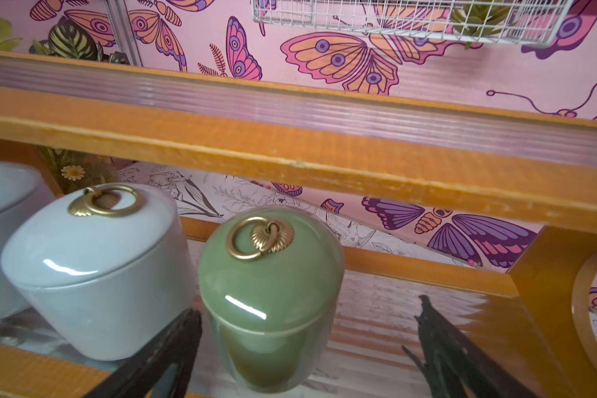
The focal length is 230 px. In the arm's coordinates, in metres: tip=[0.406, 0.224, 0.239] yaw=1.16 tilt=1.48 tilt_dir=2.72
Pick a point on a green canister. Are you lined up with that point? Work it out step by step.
Green canister: at (271, 265)
Going straight down, the gripper lands at: (308, 324)
Offset right in the image ~ -0.018 m
Offset up in the image ~ 0.015 m
Image right, in the arm's axes = (cos(yaw), sin(yaw)) = (cos(1.16), sin(1.16)) = (0.399, 0.917)
Image up, in the arm's axes = (-sin(yaw), cos(yaw)) = (-0.917, 0.399)
Move = offset right * image right + offset up * image up = -0.018 * (0.399, 0.917) + 0.015 * (-0.917, 0.399) = (-0.021, -0.011) m
Goal = tip + move = (0.406, 0.224) + (-0.021, -0.011) = (0.385, 0.213) m
Length of the move = sqrt((-0.021)**2 + (-0.011)**2) = 0.024 m
Lined up (within 0.02 m)? 0.024 >= 0.02, so no
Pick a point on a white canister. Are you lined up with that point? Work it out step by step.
White canister: at (95, 260)
Going straight down, the gripper lands at: (308, 324)
Offset right in the image ~ -0.099 m
Offset up in the image ~ 0.018 m
Image right, in the arm's axes = (cos(yaw), sin(yaw)) = (cos(1.16), sin(1.16)) = (0.399, 0.917)
Image up, in the arm's axes = (-sin(yaw), cos(yaw)) = (-0.917, 0.399)
Move = offset right * image right + offset up * image up = -0.099 * (0.399, 0.917) + 0.018 * (-0.917, 0.399) = (-0.056, -0.084) m
Goal = tip + move = (0.406, 0.224) + (-0.056, -0.084) = (0.350, 0.140) m
Length of the move = sqrt((-0.056)**2 + (-0.084)**2) = 0.101 m
Lined up (within 0.02 m)? 0.101 >= 0.02, so no
